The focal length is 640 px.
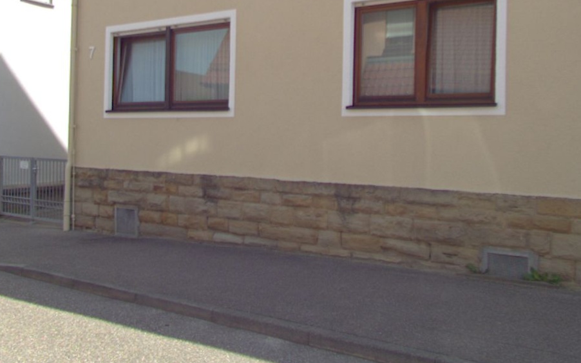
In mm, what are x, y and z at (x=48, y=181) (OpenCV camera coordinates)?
(-5761, 26, 14772)

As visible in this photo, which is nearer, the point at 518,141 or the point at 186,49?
the point at 518,141

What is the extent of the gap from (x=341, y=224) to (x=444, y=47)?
7.90ft

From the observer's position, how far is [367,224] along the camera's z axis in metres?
7.92

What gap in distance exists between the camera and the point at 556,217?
688 centimetres

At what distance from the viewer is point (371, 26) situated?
830 cm

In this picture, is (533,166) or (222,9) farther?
(222,9)

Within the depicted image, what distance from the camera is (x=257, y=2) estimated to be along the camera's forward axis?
870 cm

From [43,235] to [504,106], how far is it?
792cm

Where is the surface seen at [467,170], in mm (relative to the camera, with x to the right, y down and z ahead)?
(1911, -125, 7378)

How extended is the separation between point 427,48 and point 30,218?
30.0 feet

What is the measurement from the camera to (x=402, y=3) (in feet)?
25.3

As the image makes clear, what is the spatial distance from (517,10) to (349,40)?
1931mm

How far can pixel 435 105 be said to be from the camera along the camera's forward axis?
763 cm

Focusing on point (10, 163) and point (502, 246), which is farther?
point (10, 163)

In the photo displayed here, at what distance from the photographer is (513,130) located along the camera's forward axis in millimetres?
7106

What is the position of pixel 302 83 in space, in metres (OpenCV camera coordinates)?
(0.14, -1.24, 8.39)

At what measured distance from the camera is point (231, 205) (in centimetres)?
895

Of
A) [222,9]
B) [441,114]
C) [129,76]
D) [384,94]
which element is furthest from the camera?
[129,76]

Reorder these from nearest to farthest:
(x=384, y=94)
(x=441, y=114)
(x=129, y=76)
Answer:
1. (x=441, y=114)
2. (x=384, y=94)
3. (x=129, y=76)

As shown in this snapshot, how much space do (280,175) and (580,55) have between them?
12.1 ft

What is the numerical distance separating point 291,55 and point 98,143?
3859 millimetres

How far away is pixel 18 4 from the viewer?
13.7 meters
